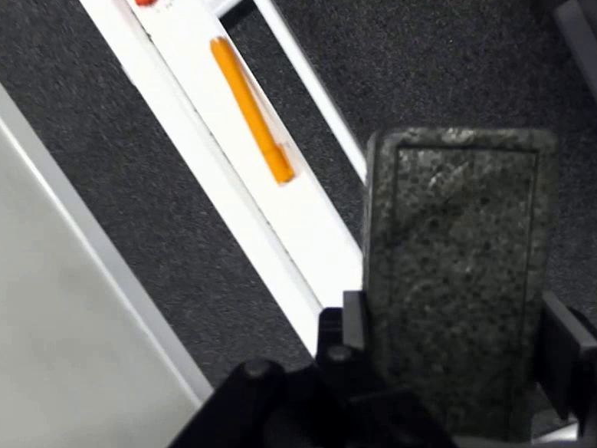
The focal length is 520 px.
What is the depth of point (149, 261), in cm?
144.3
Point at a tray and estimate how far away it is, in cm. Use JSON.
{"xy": [313, 227], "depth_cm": 50.3}
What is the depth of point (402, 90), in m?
1.192
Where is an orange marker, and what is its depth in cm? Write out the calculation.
Location: (251, 108)
Opposite edges: (216, 38), (287, 181)
Apparent size = √((287 − 216)² + (181 − 38)²) = 160 px
True size ≈ 13.7 cm
Distance = focal length × true size / apparent size = 520 × 13.7 / 160 = 44.5 cm
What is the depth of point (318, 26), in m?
1.185
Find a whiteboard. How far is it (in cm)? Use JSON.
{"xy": [13, 289], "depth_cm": 25.0}
